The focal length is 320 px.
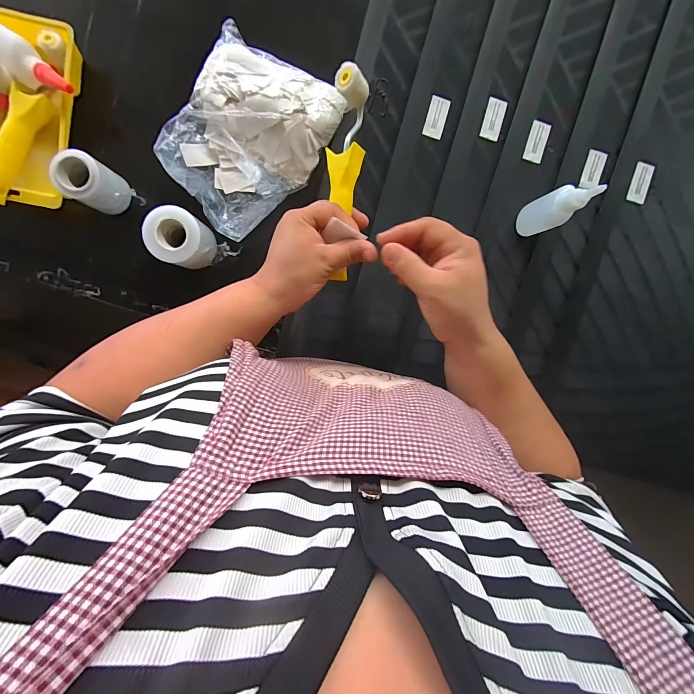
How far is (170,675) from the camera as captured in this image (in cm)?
11.6

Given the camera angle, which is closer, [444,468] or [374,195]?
[444,468]

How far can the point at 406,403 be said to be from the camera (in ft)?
0.889

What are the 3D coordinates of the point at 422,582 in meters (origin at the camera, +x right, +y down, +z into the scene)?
(0.035, 0.108, 0.148)

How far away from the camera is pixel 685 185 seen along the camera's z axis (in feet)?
1.524

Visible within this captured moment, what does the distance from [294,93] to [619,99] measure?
0.438 meters

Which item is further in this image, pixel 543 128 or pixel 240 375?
pixel 543 128

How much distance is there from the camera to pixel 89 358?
27.6cm

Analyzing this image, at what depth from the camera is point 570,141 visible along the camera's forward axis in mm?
440

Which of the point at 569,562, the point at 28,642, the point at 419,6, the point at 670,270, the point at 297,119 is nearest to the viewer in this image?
the point at 28,642

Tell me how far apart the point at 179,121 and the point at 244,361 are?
32.7 centimetres

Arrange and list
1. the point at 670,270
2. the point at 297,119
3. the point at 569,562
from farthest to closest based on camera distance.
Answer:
the point at 670,270, the point at 297,119, the point at 569,562

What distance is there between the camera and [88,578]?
0.131 meters

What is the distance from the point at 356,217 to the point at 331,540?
0.303 meters

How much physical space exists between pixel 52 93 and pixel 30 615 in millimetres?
523

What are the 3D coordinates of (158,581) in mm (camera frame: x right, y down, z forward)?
(-80, 99, 136)

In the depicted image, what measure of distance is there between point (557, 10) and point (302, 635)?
69.7cm

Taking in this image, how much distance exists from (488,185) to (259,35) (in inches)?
15.19

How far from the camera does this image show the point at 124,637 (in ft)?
0.402

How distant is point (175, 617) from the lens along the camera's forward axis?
0.130 metres

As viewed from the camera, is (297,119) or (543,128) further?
(543,128)

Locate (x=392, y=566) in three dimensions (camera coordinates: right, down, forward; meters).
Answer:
(0.022, 0.106, 0.154)

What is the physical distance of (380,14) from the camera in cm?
41.7
